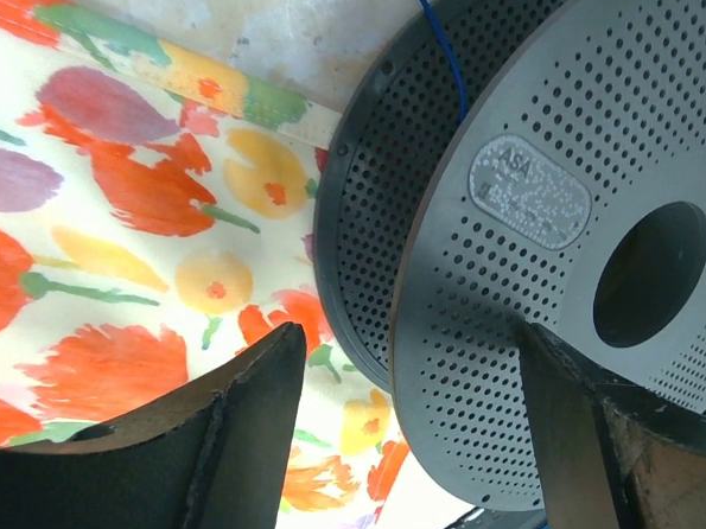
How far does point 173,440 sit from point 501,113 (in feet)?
0.30

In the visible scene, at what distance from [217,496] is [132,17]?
122 mm

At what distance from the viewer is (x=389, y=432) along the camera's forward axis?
0.22 m

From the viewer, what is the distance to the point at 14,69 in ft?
0.43

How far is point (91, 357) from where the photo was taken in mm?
161

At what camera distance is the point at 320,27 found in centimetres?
15.8

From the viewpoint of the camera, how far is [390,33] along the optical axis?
16.5 cm

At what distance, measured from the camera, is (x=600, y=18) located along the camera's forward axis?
0.367 ft

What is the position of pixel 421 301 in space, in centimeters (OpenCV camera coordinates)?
(1.7, 0.9, 12.7)

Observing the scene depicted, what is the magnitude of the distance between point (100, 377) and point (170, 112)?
81 millimetres

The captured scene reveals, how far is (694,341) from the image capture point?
18.6 centimetres

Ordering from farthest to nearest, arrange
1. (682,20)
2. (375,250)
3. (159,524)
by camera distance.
(375,250)
(682,20)
(159,524)

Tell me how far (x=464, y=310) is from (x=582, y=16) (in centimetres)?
7.5

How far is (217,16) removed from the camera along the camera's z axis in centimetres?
14.7

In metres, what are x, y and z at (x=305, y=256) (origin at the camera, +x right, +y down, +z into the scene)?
(-0.016, -0.003, 0.187)

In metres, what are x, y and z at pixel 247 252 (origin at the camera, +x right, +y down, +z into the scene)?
(-0.035, -0.004, 0.176)

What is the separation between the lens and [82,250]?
0.15 metres

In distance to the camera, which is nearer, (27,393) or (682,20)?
(682,20)

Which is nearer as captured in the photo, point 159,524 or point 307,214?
point 159,524

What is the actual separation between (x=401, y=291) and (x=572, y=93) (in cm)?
6.3

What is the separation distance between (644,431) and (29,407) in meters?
0.17

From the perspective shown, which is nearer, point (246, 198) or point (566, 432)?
point (566, 432)

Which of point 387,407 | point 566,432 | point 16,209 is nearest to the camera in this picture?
point 566,432
